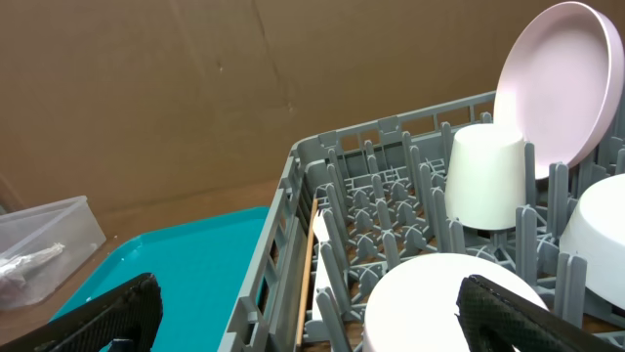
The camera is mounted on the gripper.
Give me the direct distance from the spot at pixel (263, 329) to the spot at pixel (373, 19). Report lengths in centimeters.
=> 48.7 centimeters
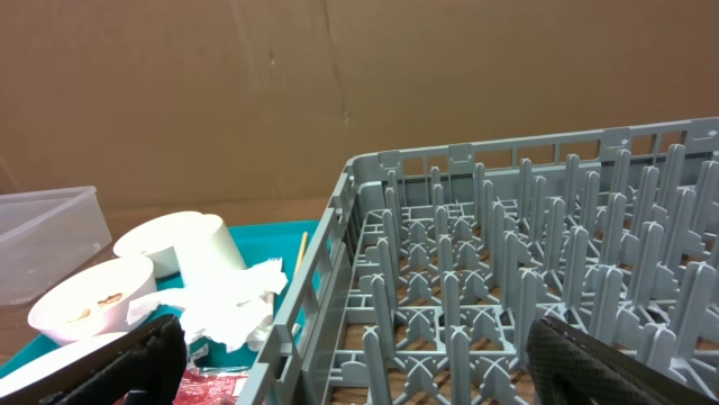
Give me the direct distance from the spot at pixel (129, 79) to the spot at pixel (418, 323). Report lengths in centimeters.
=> 63.5 centimeters
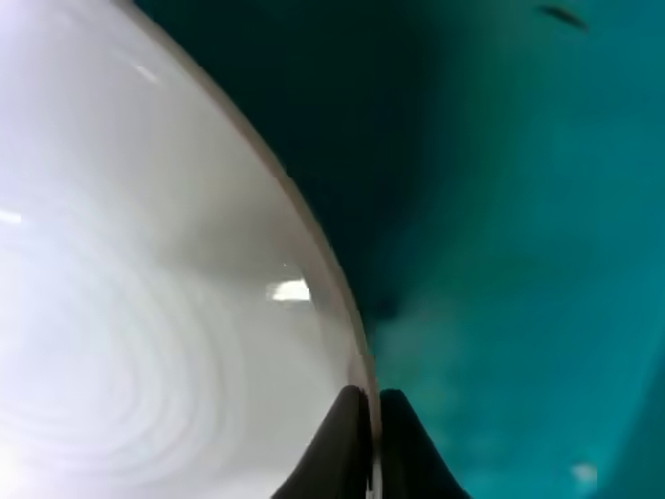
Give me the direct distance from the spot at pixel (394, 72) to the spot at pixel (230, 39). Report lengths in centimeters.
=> 3.0 centimeters
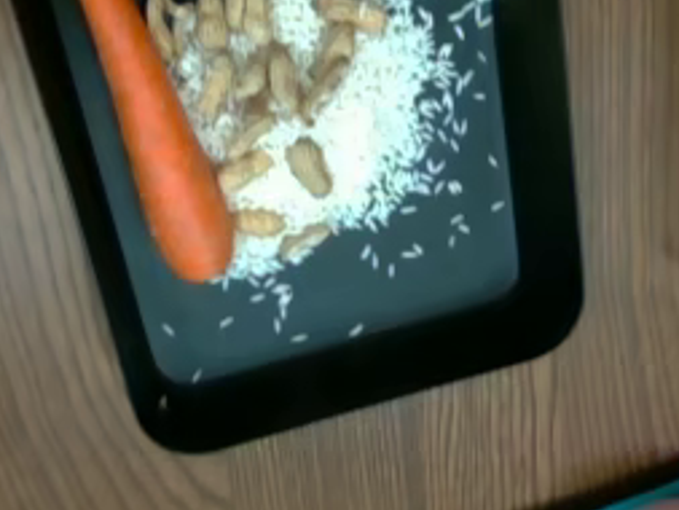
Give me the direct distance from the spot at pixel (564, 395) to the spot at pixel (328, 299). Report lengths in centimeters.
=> 13.4 centimeters
